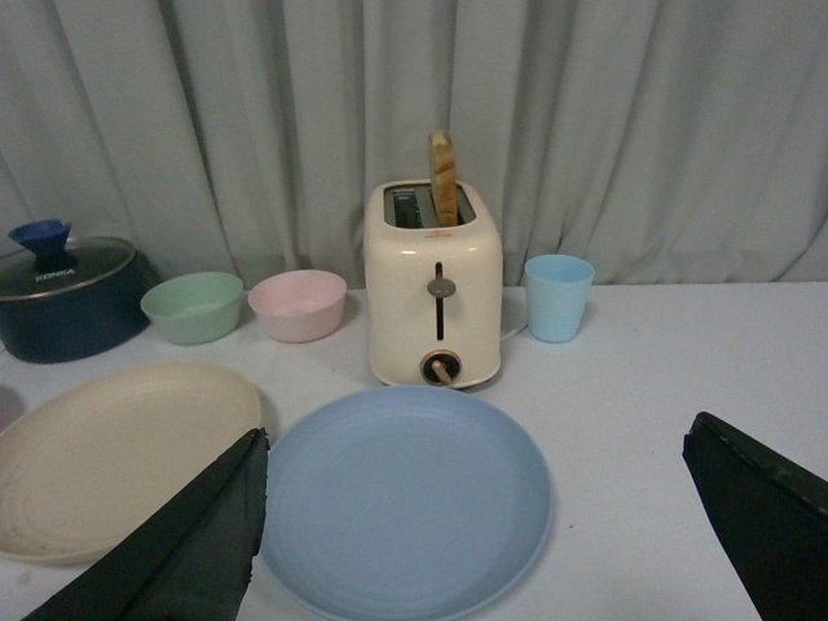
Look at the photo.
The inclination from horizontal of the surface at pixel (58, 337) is 84 degrees.
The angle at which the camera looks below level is 29 degrees.
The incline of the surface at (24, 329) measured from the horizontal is 85 degrees.
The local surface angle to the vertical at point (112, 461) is 90 degrees.
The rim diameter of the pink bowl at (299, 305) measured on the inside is 4.2 inches.
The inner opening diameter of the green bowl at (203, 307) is 4.3 inches.
